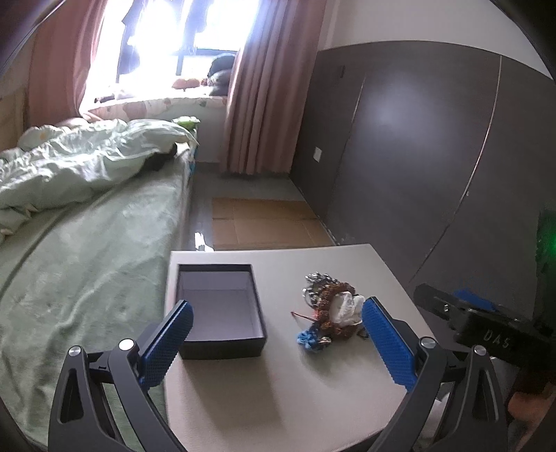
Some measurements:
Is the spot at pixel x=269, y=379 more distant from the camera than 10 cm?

Yes.

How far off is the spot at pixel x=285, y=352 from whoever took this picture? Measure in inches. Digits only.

10.3

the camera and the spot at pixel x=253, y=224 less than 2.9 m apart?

Yes.

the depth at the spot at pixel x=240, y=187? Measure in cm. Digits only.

159.6

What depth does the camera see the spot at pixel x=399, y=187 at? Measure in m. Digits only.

0.769

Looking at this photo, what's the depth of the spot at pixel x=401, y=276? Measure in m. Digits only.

0.770

